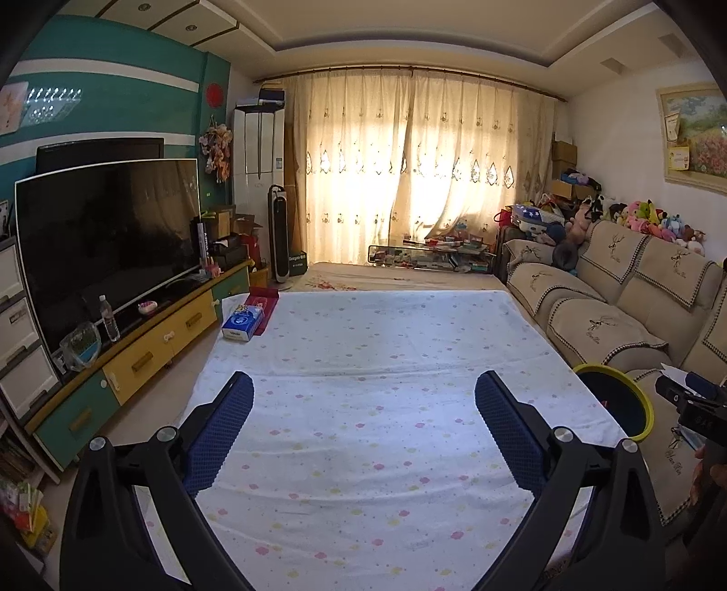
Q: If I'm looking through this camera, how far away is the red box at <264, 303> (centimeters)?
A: 53 cm.
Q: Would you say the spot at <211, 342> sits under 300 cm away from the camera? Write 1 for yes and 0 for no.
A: 1
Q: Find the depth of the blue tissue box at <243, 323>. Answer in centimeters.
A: 45 cm.
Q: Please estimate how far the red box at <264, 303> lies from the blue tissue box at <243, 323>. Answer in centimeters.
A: 9 cm.
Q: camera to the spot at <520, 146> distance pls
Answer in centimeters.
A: 226 cm.
